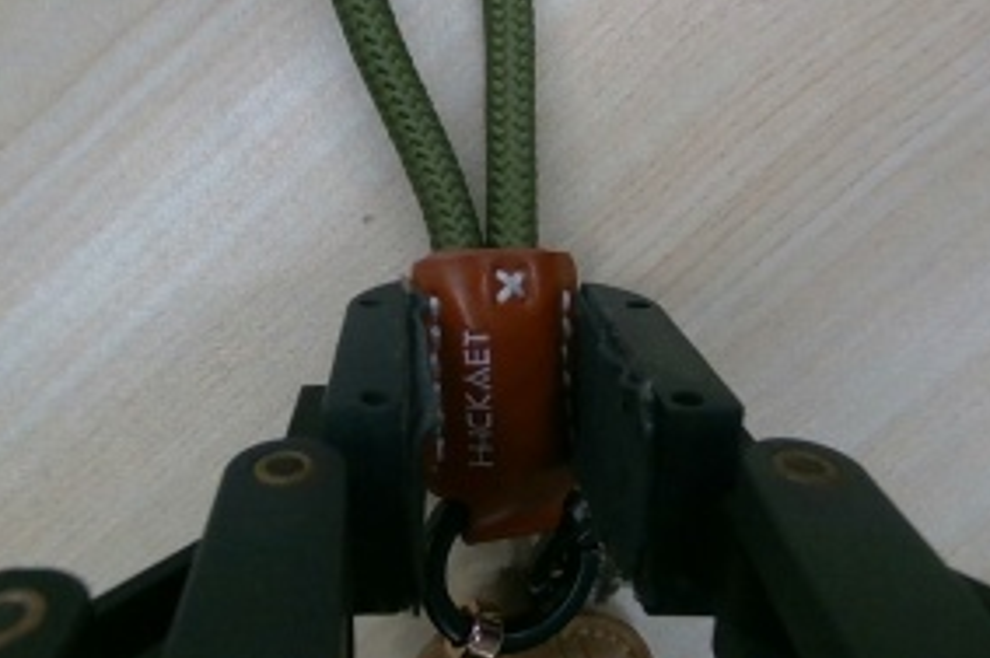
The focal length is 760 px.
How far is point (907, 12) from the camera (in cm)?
11.4
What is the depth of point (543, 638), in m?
0.090
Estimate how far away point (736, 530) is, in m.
0.069
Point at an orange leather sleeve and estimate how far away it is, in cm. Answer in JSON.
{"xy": [491, 379], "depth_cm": 9.0}
